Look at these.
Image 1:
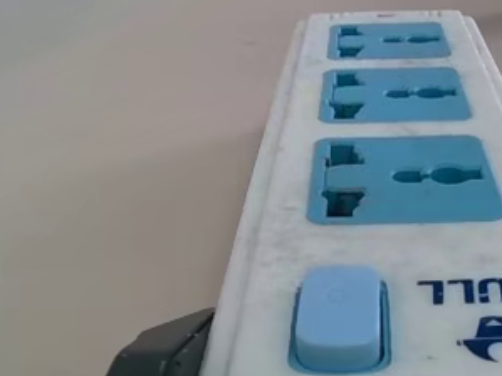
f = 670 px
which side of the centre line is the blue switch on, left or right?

right

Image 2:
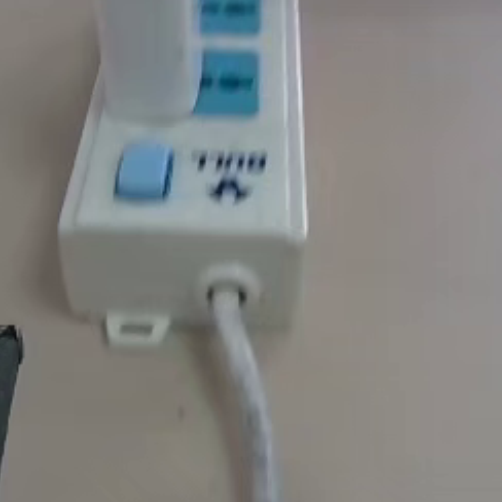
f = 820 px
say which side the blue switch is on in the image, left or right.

left

